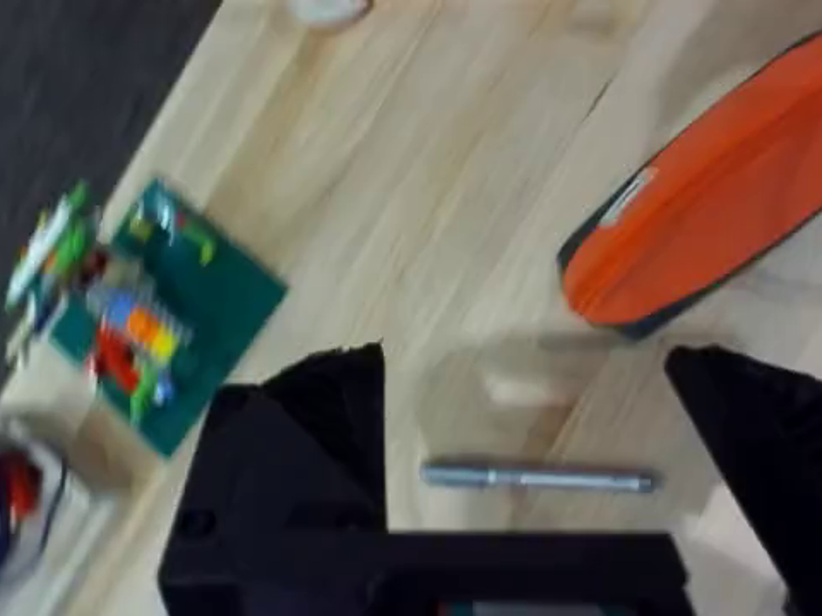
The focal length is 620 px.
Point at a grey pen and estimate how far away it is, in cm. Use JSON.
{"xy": [538, 479], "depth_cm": 38.8}
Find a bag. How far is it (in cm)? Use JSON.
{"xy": [749, 163], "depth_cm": 29.8}
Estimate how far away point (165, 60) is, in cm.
166.3
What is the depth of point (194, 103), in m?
0.516
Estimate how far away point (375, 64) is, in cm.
46.9
